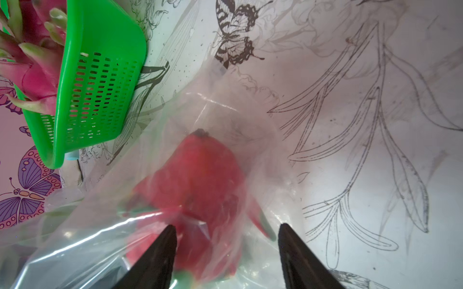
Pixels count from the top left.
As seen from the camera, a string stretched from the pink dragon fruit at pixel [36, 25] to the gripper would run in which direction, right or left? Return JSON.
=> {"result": "right"}
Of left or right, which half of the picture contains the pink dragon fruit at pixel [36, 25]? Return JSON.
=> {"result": "left"}
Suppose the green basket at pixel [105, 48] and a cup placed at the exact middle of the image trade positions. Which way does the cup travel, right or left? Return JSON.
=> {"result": "left"}
